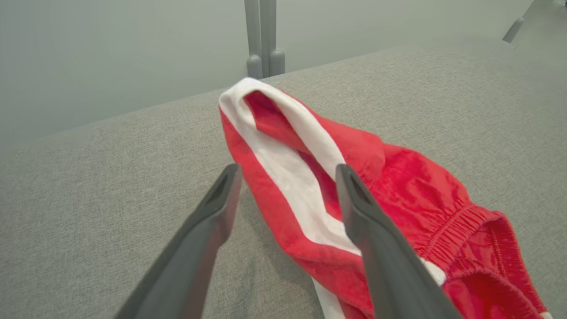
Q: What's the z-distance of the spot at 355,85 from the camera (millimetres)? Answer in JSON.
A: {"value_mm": 347}
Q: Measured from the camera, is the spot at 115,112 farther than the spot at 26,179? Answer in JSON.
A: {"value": true}
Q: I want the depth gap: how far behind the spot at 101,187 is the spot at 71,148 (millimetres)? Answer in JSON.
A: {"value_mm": 36}
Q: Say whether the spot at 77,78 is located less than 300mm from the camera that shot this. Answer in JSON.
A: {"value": false}
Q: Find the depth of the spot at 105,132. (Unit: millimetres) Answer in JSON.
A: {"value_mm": 286}
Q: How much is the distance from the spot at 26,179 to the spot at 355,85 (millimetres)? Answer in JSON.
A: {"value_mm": 409}
